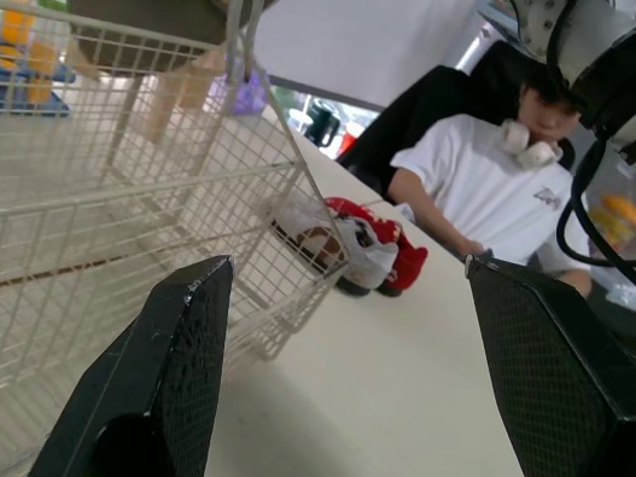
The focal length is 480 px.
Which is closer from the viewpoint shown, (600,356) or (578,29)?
(600,356)

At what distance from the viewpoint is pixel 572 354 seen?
0.065m

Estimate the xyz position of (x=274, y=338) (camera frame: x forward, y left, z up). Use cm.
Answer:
(34.7, 3.2, -7.3)

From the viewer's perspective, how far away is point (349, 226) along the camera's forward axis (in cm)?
48.8

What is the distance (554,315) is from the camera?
7.1 centimetres

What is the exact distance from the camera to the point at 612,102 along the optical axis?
26.4 centimetres

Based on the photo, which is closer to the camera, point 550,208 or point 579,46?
point 579,46

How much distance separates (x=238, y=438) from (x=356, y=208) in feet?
1.031

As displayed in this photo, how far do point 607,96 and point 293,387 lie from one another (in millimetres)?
270

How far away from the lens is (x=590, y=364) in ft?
0.207

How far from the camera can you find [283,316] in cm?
32.9

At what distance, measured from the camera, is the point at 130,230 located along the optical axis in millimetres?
379

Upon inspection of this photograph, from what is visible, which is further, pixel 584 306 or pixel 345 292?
pixel 345 292

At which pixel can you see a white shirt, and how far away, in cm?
(486, 186), 119.6 cm

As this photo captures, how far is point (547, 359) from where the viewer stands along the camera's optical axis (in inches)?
2.80

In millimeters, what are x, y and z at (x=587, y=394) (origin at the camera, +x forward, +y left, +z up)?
(62, -35, -20)

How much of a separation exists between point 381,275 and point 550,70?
0.242 metres

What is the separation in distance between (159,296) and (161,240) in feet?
1.085
